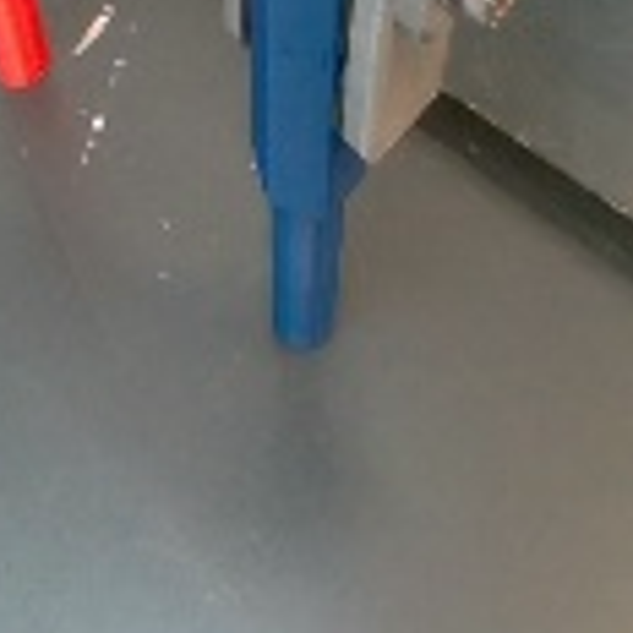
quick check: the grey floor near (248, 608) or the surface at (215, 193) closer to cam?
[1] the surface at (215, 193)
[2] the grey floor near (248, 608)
[2]
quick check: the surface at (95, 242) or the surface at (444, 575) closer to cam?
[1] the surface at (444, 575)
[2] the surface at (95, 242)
[1]
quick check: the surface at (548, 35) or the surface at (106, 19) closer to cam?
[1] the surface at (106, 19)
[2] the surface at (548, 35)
[2]
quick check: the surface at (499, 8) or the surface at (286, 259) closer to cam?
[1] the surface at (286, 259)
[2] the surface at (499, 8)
[2]
